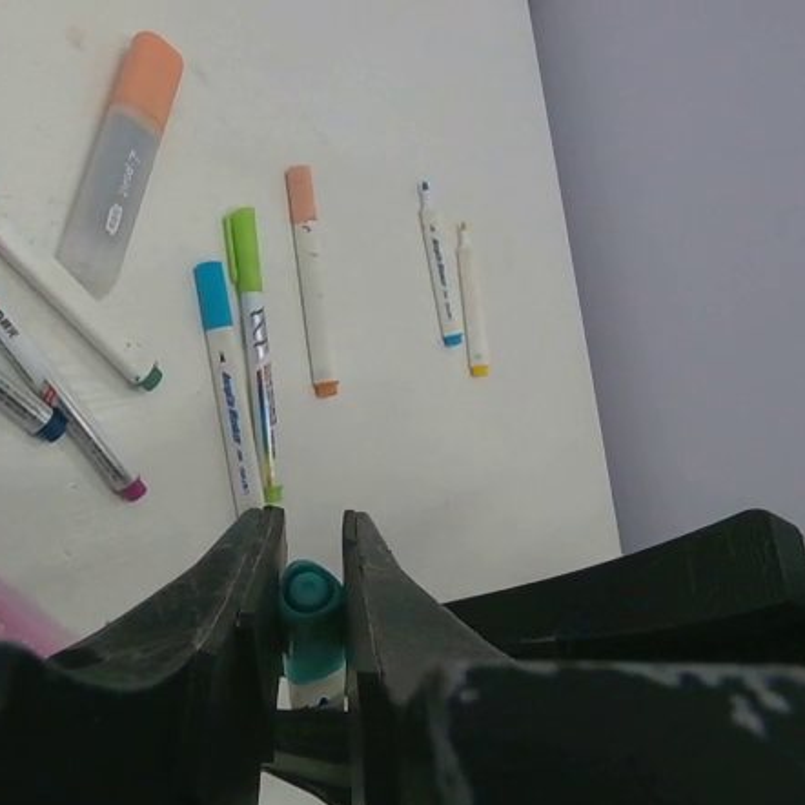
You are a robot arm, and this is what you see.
further back: the green-capped pen at (241, 232) or the orange-capped highlighter at (95, 241) = green-capped pen
object width the orange-capped highlighter at (95, 241) (cm) = 2.2
true distance the slim white pen at (301, 195) to the orange-capped highlighter at (95, 241) (cm) = 13.6
